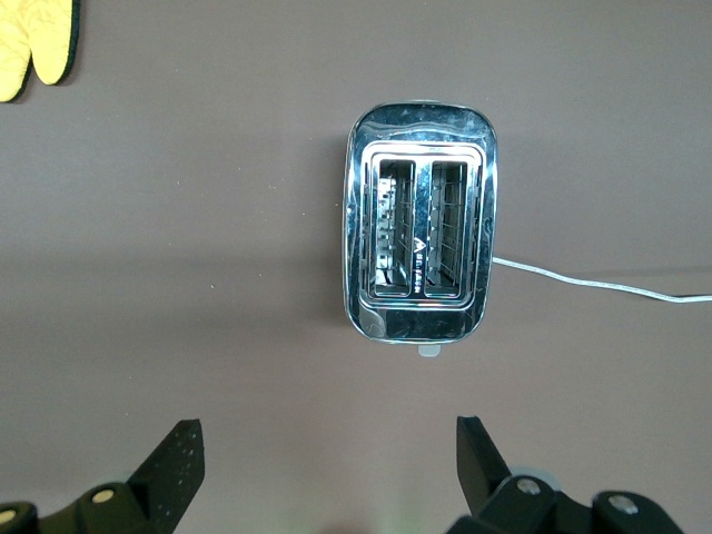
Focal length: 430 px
1. Is the surface at (196, 289) at a shallower depth than the silver toaster near (421, 250)? Reply YES or NO.
NO.
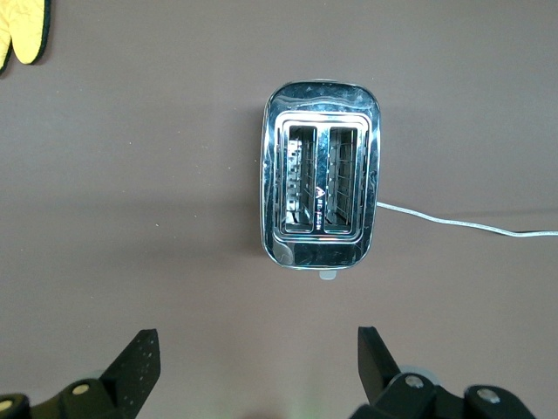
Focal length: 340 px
2. Is the surface at (92, 346) at a shallower depth than the toaster near (321, 175)? Reply YES or NO.
NO.
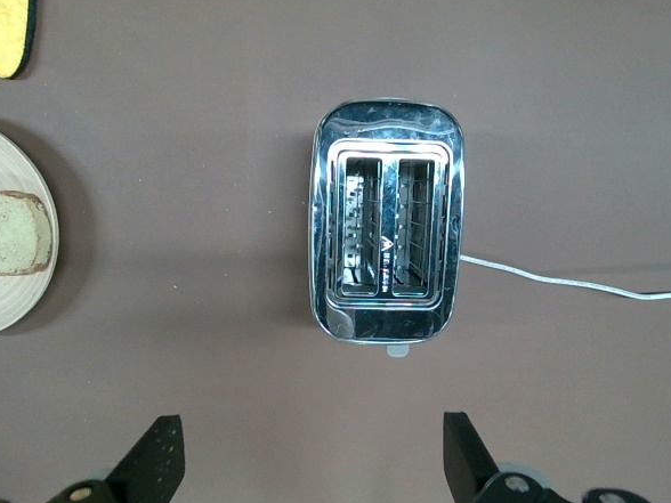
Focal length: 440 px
3. Is the toaster near (386, 224) at a shallower depth than the surface at (590, 301)? Reply YES or NO.
YES.
